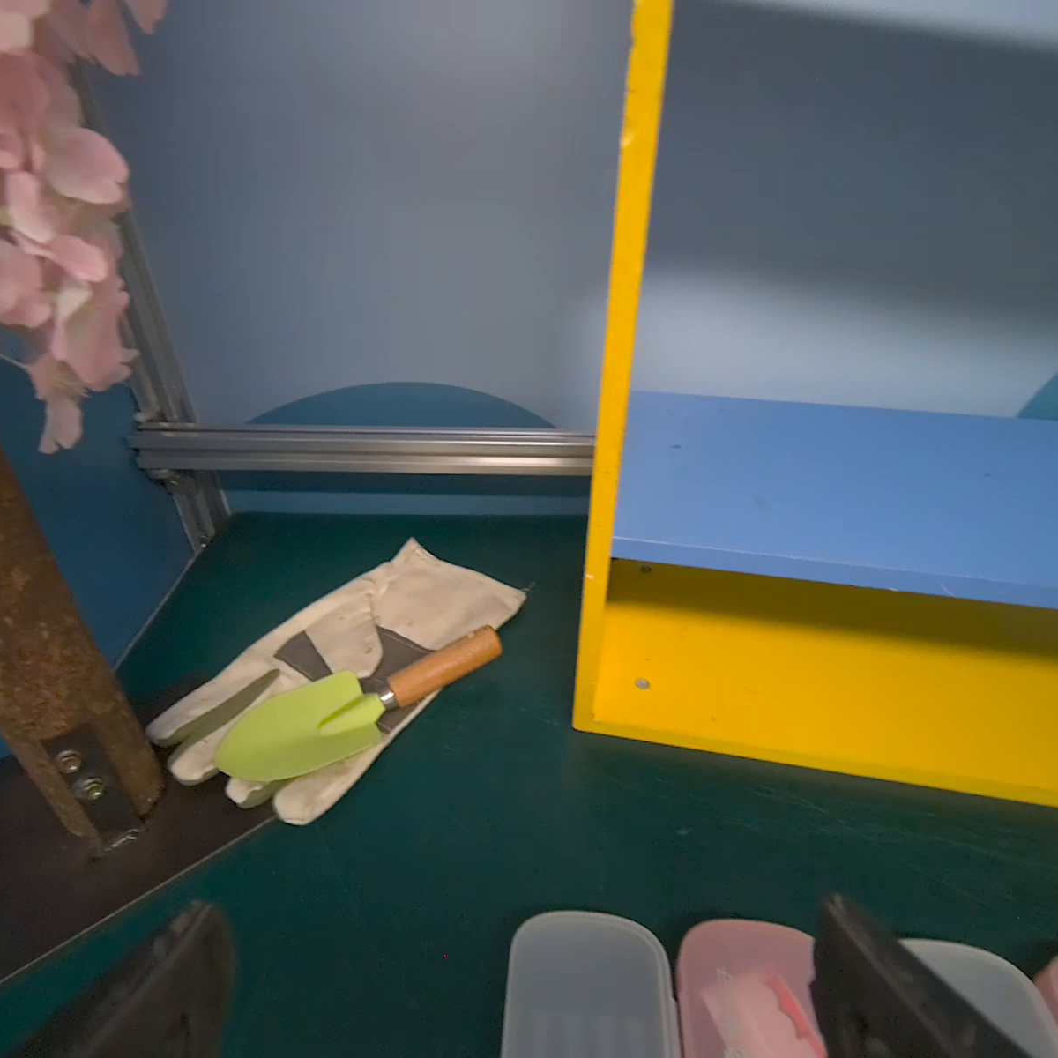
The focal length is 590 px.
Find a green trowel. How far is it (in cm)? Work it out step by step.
Pixel: (312, 725)
Edge pixels: (346, 672), (373, 745)
Span in pixels = √((373 - 346)² + (745 - 672)²) = 78 px
Physical span ≈ 5.2 cm
Depth = focal length · physical span / span in pixels = 590 · 5.2 / 78 = 39.3 cm
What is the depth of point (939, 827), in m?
0.34
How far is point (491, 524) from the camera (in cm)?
56.3
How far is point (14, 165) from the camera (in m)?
0.16
